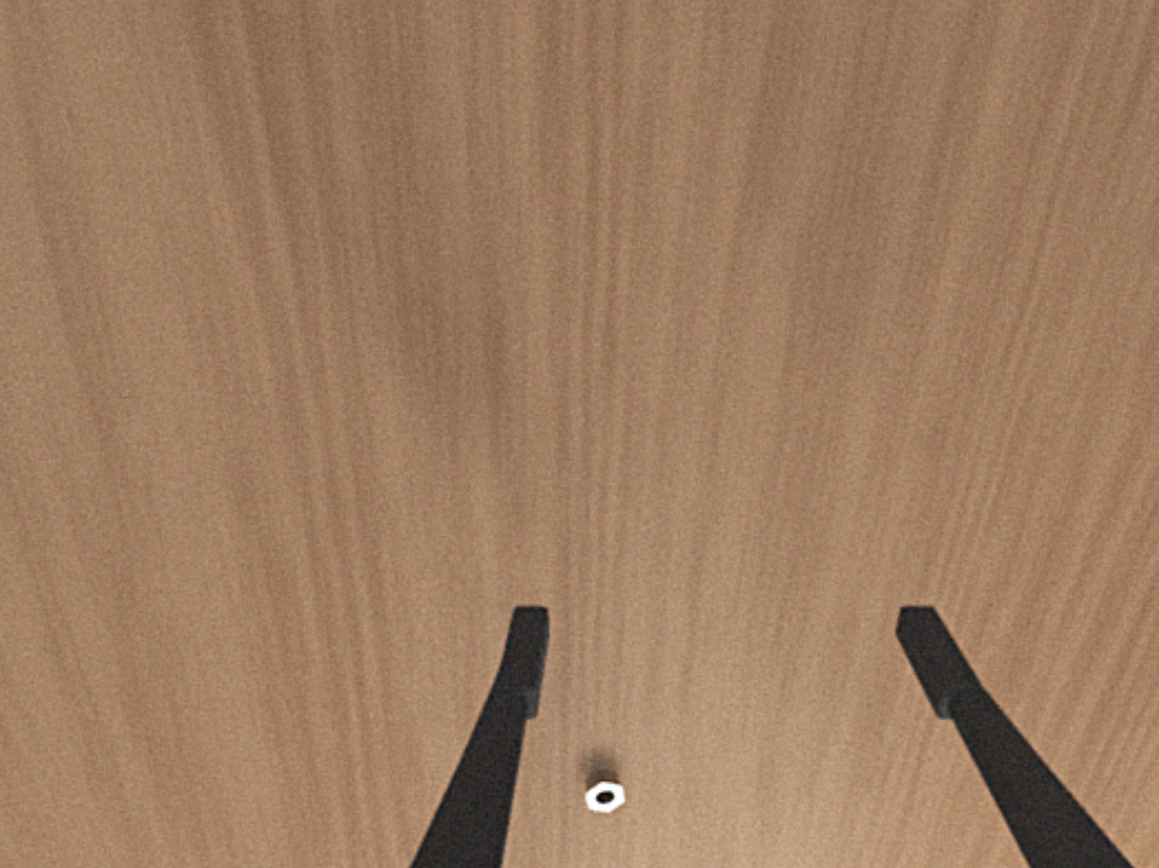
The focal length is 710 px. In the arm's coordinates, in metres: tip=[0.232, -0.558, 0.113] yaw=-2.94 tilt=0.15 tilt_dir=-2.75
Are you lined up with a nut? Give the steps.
Nut: at (599, 791)
Going straight down, the gripper lands at: (691, 546)
Offset right in the picture ≈ -0.024 m
Offset up in the picture ≈ -0.080 m
Picture right, in the arm's axes = (cos(yaw), sin(yaw)) = (cos(-2.94), sin(-2.94)) = (-0.980, -0.200)
Picture up, in the arm's axes = (-sin(yaw), cos(yaw)) = (0.200, -0.980)
Move = offset right · picture right + offset up · picture up = -0.024 · (-0.980, -0.200) + (-0.080) · (0.200, -0.980) = (0.008, 0.083) m
New position = tip + move = (0.232, -0.558) + (0.008, 0.083) = (0.240, -0.475) m
Length of the move = √(0.008² + 0.083²) = 0.083 m
Lined up (within 0.02 m)? 0.083 ≥ 0.02, so no
